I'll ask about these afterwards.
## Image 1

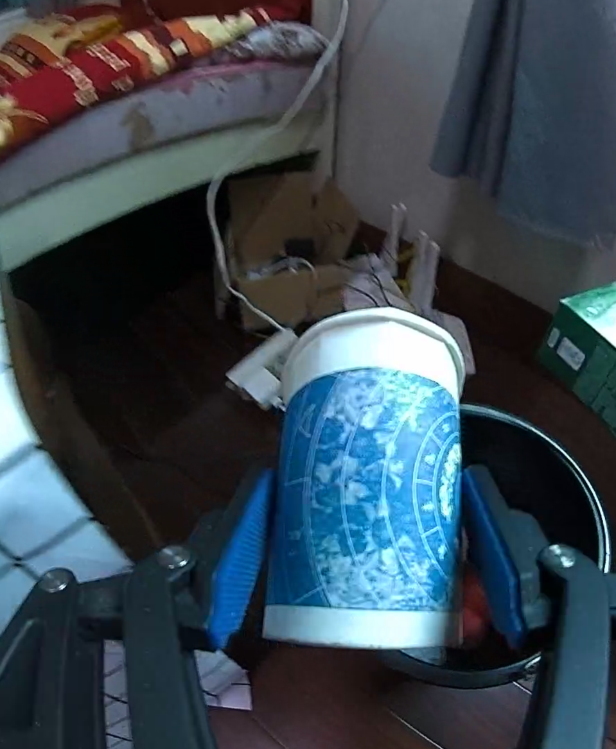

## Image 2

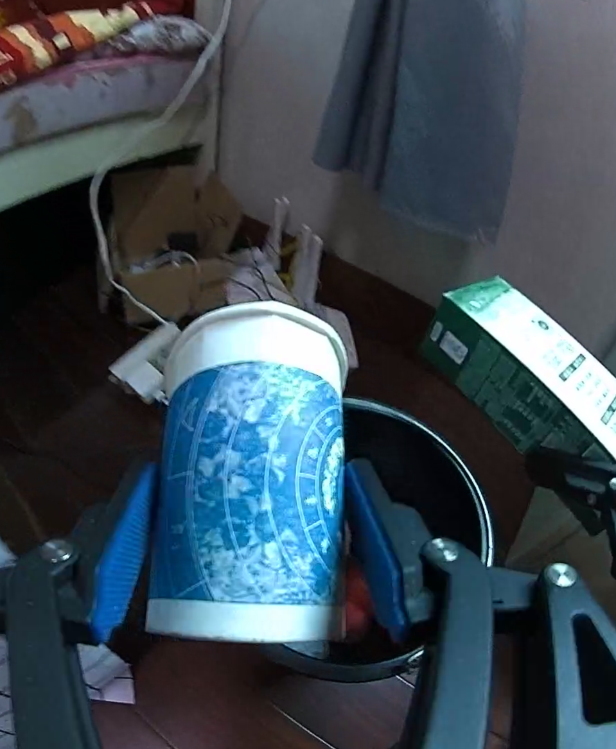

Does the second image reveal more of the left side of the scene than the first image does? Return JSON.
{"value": "no"}
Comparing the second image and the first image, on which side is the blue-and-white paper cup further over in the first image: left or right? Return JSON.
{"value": "right"}
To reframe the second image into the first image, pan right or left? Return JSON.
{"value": "left"}
